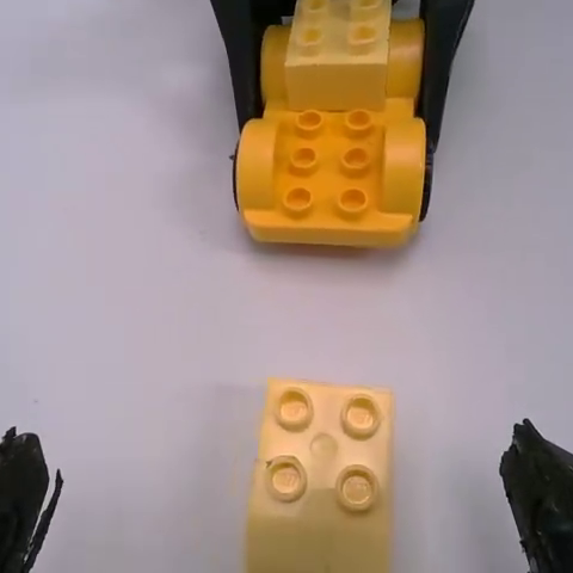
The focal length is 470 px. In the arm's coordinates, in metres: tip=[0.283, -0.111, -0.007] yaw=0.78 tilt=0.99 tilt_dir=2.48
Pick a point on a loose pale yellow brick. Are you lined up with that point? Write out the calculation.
Loose pale yellow brick: at (320, 503)
Spot straight below the gripper: (281, 471)
Gap right in the image ≈ 0.008 m
Gap up in the image ≈ -0.006 m
Image right, in the arm's axes = (cos(yaw), sin(yaw)) = (cos(0.78), sin(0.78)) = (0.711, 0.703)
Image up, in the arm's axes = (-sin(yaw), cos(yaw)) = (-0.703, 0.711)
Move = gap right × image right + gap up × image up = 0.008 × (0.711, 0.703) + (-0.006) × (-0.703, 0.711) = (0.010, 0.001) m
Goal = tip + move = (0.283, -0.111) + (0.010, 0.001) = (0.293, -0.110) m
Length of the move = √(0.010² + 0.001²) = 0.010 m
Lined up (within 0.02 m)? 0.010 < 0.02, so yes
